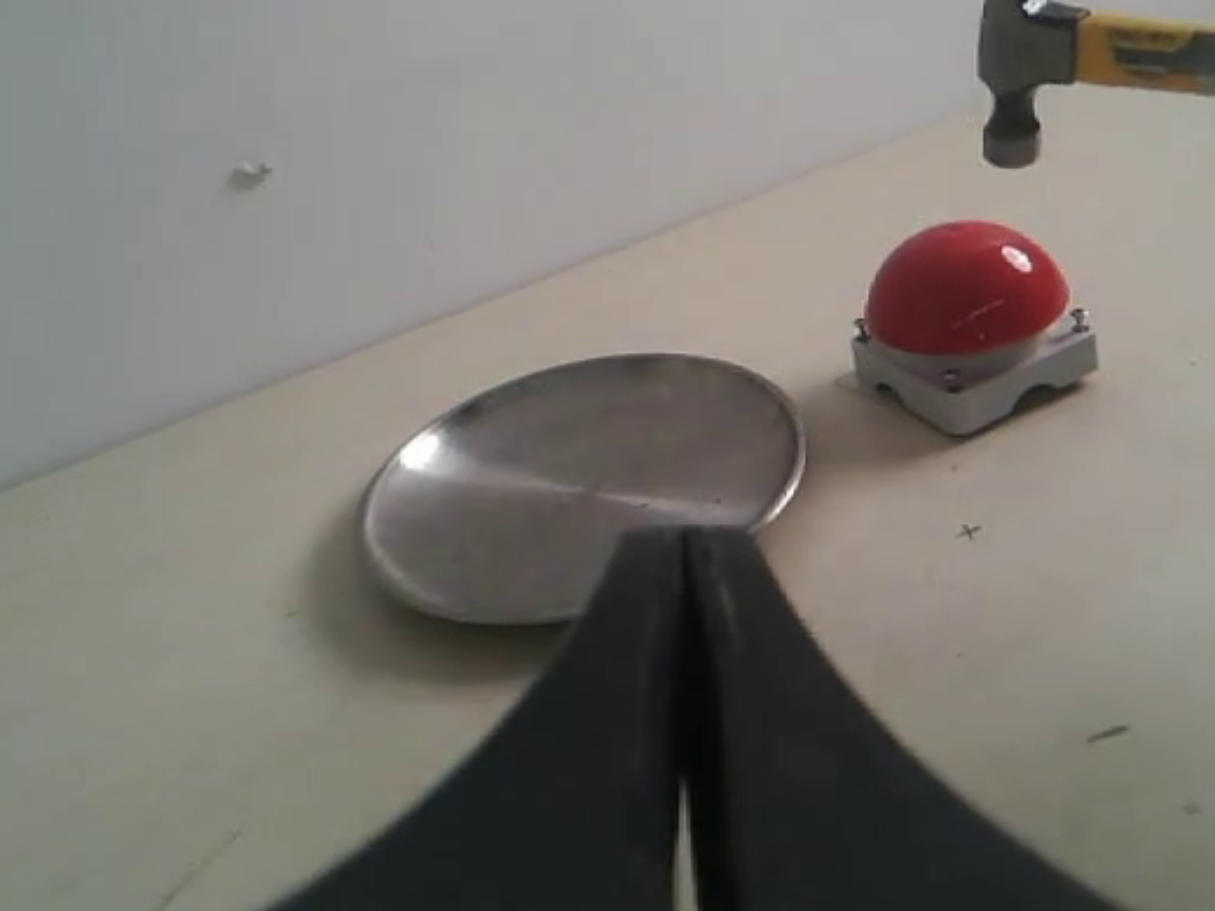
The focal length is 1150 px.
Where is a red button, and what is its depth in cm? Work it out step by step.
Location: (970, 286)
Endpoints: (872, 288), (1068, 288)
Span in pixels = 1068 - 872 = 196 px
Actual span ≈ 8.6 cm
Distance from the camera = focal length × actual span / span in pixels = 1150 × 8.6 / 196 = 50.5 cm
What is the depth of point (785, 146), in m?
0.847
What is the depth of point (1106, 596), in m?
0.409
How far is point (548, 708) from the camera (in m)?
0.081
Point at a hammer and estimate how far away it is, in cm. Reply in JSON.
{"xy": [1038, 40], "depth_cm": 39.5}
